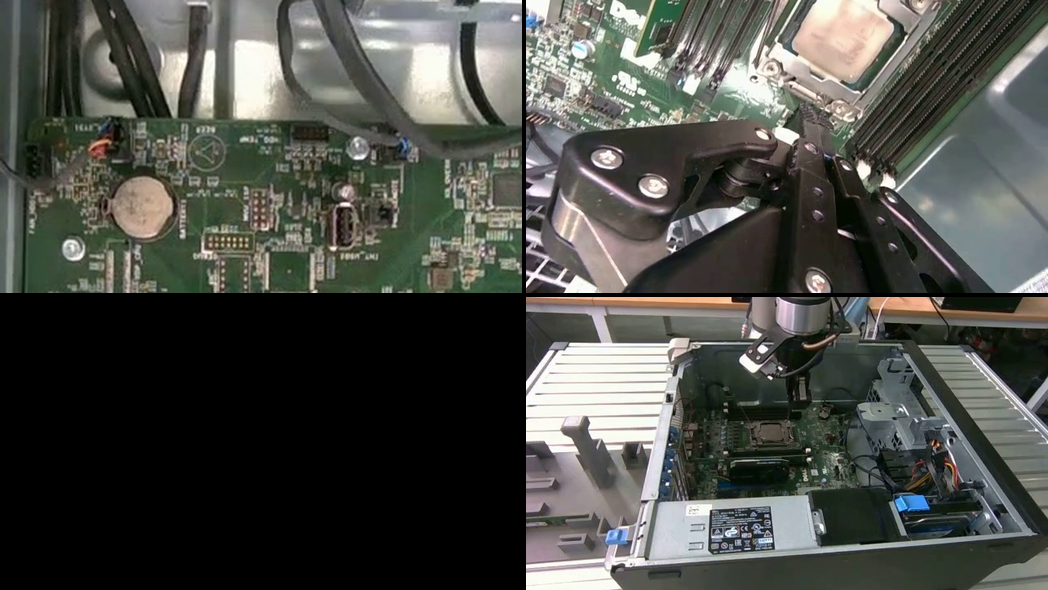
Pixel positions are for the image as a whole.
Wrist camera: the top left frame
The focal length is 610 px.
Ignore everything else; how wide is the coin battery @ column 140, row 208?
2.0 cm
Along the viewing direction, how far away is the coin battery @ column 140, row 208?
19.8 cm
